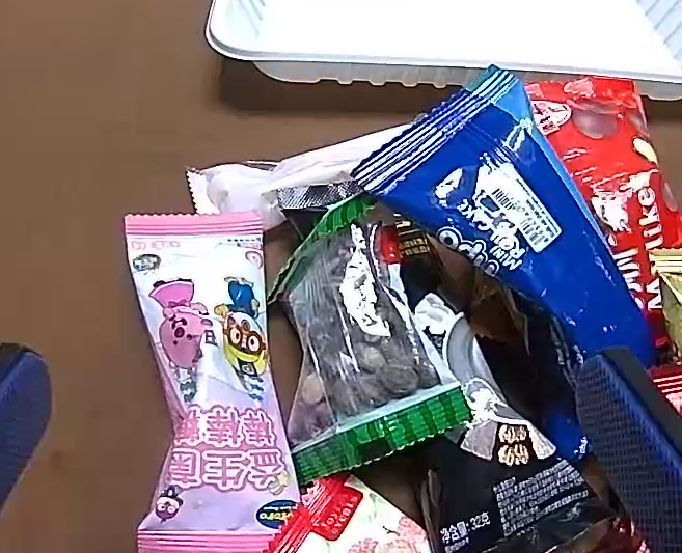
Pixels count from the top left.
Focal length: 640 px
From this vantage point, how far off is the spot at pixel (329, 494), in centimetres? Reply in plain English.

Measured from the camera, the spot at pixel (329, 494) is 20.2 centimetres away.

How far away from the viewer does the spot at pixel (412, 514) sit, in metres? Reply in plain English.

The depth of the spot at pixel (412, 514) is 0.204 metres.

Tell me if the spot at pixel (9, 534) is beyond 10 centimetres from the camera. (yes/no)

yes

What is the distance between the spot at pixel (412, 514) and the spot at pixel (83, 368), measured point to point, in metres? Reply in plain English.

The estimated distance from the spot at pixel (83, 368) to the spot at pixel (412, 514) is 0.137 metres.

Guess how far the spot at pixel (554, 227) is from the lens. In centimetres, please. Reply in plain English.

The spot at pixel (554, 227) has a depth from the camera of 20.0 centimetres.

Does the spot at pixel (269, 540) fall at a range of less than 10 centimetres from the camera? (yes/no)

no

